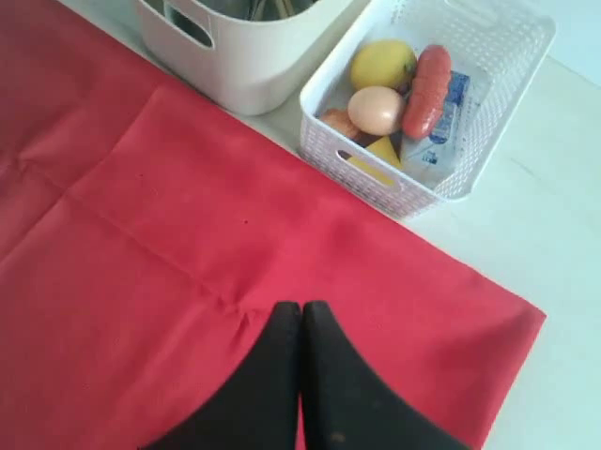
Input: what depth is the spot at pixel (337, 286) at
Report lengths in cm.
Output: About 38.9 centimeters.
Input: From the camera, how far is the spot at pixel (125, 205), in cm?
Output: About 38.6 centimeters.
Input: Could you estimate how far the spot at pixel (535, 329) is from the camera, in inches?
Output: It's 14.9 inches away.
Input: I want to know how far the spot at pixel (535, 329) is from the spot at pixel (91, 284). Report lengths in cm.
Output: roughly 35.6 centimeters
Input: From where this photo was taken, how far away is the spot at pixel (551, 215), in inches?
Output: The depth is 17.5 inches.
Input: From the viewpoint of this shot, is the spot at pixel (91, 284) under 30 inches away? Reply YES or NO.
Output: YES
